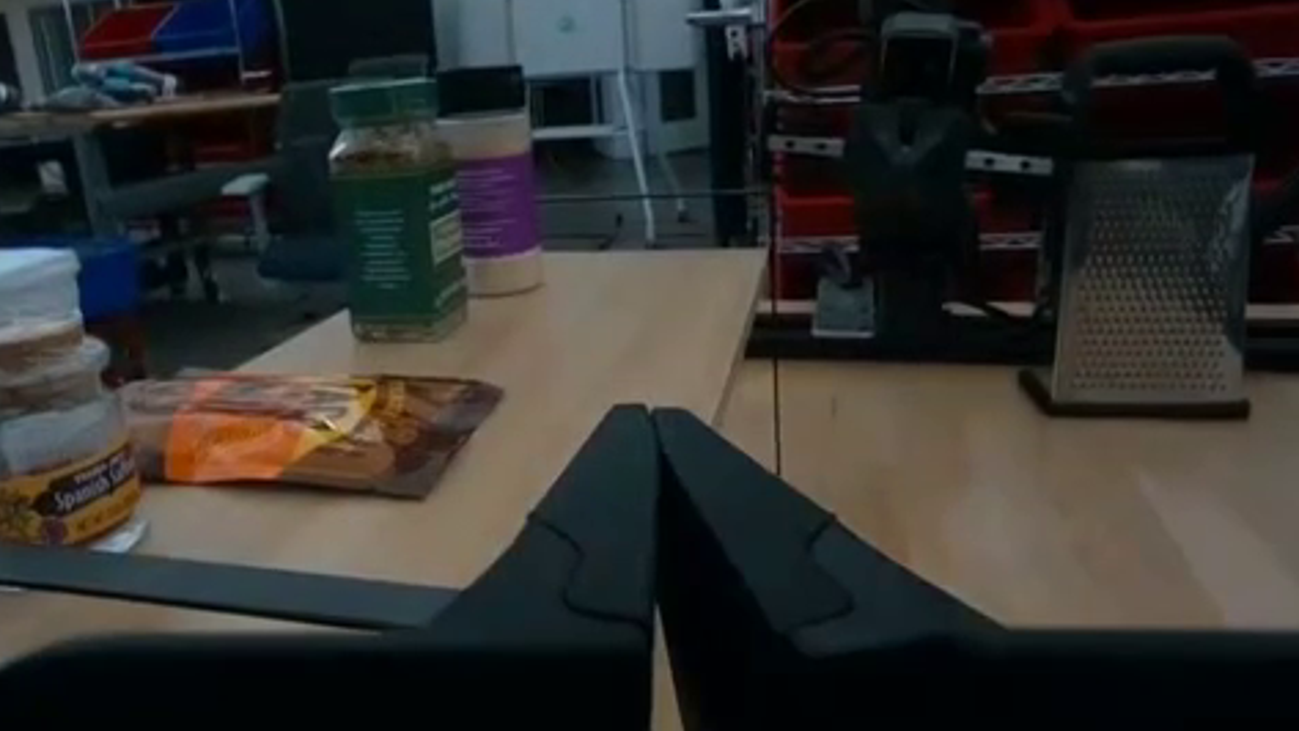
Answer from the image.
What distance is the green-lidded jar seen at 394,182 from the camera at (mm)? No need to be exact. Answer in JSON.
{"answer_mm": 348}
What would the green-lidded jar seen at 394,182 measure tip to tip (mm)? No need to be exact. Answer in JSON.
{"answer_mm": 104}
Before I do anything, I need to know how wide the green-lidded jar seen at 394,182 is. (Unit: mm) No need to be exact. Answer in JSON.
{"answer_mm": 50}
